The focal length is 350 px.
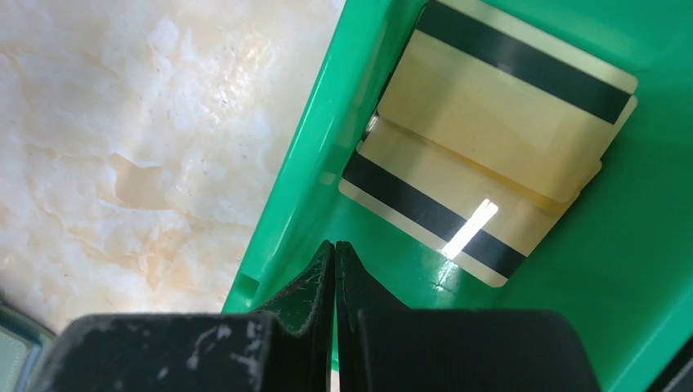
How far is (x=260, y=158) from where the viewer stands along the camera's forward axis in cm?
18.0

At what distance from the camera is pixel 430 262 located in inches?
7.00

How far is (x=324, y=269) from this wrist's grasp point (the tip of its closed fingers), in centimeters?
4.3

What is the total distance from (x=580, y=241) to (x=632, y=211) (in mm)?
22

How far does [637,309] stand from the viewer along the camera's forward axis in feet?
0.331

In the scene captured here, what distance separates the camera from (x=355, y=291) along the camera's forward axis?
0.090 metres

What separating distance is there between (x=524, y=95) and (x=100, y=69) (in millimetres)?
201

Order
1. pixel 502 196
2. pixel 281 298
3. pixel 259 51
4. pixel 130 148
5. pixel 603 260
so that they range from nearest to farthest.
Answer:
pixel 281 298, pixel 603 260, pixel 502 196, pixel 259 51, pixel 130 148

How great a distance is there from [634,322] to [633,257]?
21 millimetres

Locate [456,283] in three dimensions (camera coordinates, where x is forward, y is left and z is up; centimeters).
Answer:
(17.9, -5.6, -4.3)

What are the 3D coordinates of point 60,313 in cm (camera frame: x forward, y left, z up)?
(22.2, 18.2, -7.3)

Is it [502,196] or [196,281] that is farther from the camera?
[196,281]

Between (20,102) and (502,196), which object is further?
(20,102)

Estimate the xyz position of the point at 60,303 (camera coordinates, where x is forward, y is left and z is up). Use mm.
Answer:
(220, 180, -66)

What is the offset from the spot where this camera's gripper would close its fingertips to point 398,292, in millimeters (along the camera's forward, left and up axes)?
(34, -31, -29)

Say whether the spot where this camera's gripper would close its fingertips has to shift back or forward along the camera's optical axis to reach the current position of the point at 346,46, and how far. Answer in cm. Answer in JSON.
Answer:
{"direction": "back", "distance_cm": 6.2}

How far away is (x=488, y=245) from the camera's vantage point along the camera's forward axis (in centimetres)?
15.0

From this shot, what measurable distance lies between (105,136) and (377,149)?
0.149 meters

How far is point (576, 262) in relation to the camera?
133mm

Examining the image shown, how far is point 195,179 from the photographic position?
18.7 cm

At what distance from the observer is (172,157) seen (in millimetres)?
186

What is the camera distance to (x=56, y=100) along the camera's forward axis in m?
0.187

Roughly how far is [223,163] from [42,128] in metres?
0.106

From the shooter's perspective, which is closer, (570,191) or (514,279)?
(570,191)

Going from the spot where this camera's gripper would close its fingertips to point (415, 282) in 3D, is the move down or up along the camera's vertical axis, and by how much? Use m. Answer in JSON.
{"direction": "down", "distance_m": 0.022}

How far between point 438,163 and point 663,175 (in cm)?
7.3

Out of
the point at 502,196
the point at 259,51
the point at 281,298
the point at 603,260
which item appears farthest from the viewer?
the point at 259,51
